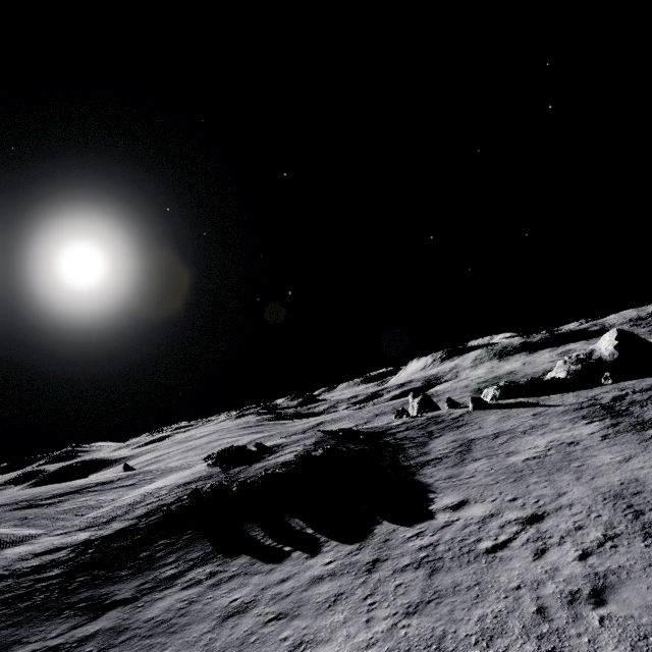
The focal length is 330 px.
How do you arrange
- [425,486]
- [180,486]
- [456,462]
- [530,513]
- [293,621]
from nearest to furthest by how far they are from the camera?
[293,621], [530,513], [425,486], [456,462], [180,486]

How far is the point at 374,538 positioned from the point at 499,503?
17.3ft

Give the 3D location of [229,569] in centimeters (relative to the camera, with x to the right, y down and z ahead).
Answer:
(-385, 976, 1304)

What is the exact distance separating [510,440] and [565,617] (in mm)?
15186

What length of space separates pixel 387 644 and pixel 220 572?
26.9 feet

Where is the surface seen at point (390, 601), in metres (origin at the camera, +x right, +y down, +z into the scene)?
(1.80, 7.65, 9.05)

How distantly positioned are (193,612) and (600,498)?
14645mm

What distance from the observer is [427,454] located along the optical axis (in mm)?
21875

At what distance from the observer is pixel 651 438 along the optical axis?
16.0 m

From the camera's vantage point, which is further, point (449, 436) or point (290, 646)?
point (449, 436)

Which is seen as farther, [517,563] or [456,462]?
[456,462]

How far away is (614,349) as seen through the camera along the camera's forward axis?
39.0m

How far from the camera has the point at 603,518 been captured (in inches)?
414

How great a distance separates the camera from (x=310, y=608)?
378 inches

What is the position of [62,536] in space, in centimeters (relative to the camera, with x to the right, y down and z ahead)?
(-1592, 1271, 1970)

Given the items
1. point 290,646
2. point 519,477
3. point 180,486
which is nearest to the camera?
point 290,646

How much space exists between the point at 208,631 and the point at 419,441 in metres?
18.9

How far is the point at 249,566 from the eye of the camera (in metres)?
12.9

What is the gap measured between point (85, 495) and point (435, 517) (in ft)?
99.6

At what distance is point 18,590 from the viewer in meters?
14.2

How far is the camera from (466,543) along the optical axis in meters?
11.0

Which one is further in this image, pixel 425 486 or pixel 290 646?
pixel 425 486

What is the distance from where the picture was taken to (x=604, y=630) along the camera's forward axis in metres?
6.64
